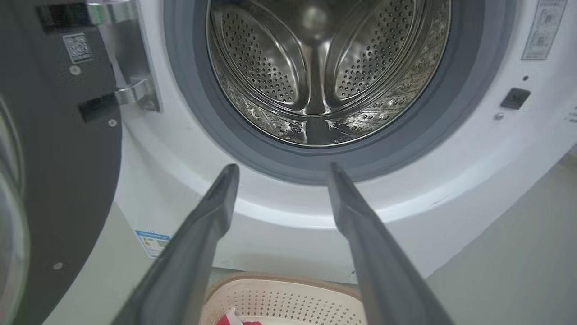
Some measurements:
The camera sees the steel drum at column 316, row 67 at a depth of 25.8 inches.
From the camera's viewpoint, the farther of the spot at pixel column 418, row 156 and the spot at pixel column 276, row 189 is the spot at pixel column 276, row 189.
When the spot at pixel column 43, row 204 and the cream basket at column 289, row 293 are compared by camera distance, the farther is the cream basket at column 289, row 293.
